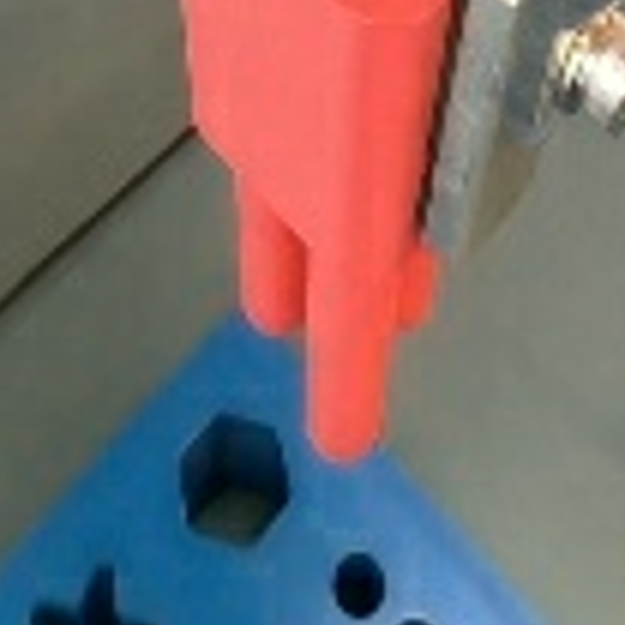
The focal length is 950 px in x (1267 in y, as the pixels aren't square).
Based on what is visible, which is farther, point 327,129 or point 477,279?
point 477,279

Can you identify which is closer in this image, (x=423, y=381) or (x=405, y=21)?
(x=405, y=21)

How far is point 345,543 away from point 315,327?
0.186 metres

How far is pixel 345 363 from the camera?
17.2 cm

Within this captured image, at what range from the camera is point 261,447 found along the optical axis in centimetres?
37.5

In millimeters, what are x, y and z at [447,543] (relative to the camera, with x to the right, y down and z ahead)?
(48, 62, 347)

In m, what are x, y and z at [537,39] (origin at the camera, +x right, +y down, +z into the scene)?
(0.027, -0.025, 0.113)

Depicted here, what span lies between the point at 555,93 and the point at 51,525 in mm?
267

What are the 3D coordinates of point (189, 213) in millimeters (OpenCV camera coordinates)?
(-62, -37, 467)

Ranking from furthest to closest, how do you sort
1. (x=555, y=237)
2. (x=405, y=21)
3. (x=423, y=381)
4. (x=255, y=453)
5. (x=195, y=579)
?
(x=555, y=237)
(x=423, y=381)
(x=255, y=453)
(x=195, y=579)
(x=405, y=21)

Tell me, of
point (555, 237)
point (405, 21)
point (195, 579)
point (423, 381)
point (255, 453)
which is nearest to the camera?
point (405, 21)

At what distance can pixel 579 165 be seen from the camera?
489 millimetres

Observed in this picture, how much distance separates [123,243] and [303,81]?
0.344 metres

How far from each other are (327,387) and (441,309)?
0.272 metres

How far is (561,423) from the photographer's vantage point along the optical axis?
1.395 ft

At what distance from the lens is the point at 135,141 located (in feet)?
1.563

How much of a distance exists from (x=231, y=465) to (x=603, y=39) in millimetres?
287

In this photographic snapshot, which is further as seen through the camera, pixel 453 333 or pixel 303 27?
pixel 453 333

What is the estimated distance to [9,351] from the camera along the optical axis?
16.96 inches

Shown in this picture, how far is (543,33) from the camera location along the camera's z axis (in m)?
0.112

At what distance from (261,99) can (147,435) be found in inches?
9.37

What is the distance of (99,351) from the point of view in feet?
1.418

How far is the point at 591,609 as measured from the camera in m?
0.389
